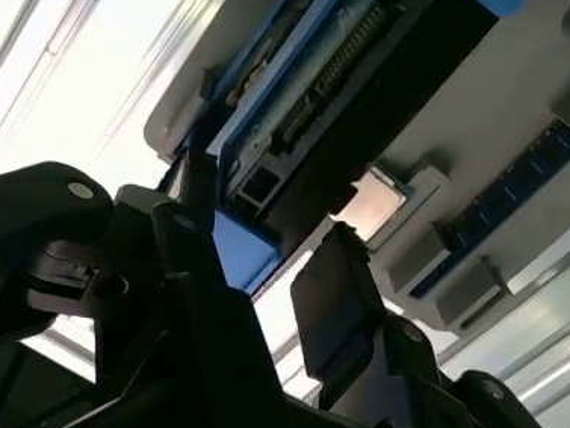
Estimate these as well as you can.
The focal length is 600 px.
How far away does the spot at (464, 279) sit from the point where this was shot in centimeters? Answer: around 33.1 cm
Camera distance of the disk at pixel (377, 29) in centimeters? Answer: around 12.8 cm
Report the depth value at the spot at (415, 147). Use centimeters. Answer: around 29.8 cm
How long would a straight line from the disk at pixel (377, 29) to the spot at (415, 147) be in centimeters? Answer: around 17.5 cm
